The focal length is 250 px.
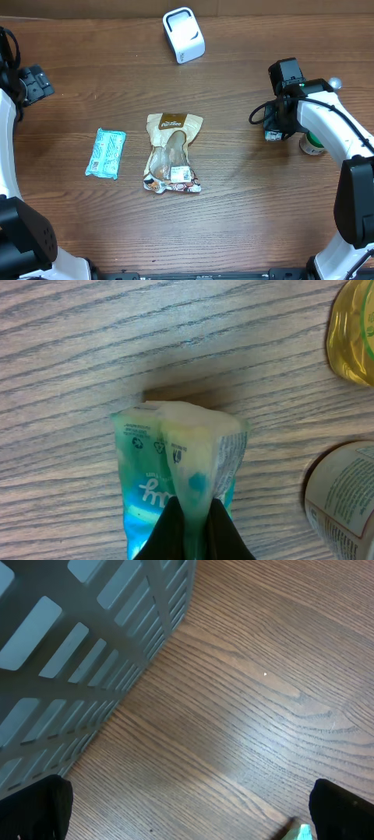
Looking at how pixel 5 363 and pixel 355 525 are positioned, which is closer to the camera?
pixel 355 525

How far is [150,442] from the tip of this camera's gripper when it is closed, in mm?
33

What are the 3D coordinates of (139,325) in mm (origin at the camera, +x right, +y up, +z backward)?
(-24, 48, -129)

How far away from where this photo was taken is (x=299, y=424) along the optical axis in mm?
140

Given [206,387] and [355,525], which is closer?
[355,525]

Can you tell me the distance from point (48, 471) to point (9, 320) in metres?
0.079

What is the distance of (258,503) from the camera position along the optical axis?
149 mm

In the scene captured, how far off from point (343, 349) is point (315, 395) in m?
0.029

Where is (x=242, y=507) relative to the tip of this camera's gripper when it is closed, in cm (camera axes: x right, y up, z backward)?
(2.7, -1.8, -5.5)

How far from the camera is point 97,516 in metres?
0.149

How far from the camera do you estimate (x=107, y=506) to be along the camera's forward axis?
0.148 metres

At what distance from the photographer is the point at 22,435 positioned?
13.9 cm

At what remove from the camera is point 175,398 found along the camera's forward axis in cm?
13.6

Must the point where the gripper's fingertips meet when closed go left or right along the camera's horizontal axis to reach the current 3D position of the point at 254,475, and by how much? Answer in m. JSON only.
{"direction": "right", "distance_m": 0.034}

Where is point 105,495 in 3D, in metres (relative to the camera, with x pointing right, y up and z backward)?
(-0.046, -0.043, -0.147)

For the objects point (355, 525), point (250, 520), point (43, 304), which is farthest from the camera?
point (250, 520)

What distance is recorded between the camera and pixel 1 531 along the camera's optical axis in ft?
0.491

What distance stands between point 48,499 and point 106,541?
0.041 metres

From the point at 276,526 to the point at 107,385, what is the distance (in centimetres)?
12.9

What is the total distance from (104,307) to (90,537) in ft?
0.422

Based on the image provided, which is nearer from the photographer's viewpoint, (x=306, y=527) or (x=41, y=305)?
(x=41, y=305)

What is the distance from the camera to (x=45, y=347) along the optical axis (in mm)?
130

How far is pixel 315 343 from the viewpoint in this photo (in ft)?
0.431

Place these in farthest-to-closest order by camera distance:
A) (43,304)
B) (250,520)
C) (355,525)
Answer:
(250,520)
(43,304)
(355,525)

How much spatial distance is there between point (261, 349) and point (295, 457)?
65mm

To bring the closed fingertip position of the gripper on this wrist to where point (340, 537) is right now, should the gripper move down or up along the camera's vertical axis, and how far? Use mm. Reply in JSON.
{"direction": "down", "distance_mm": 18}

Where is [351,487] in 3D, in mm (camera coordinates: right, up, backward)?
(75, -31, -110)
